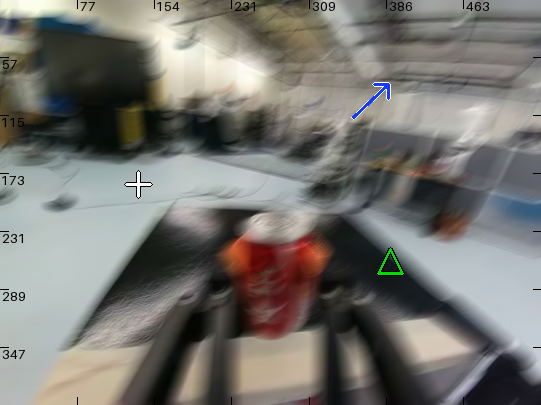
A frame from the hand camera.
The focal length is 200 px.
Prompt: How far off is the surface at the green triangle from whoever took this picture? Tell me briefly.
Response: Approximately 0.39 metres.

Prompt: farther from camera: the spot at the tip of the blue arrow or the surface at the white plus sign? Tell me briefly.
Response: I'd go with the spot at the tip of the blue arrow.

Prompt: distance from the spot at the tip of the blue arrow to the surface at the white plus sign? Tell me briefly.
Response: About 7.92 metres apart.

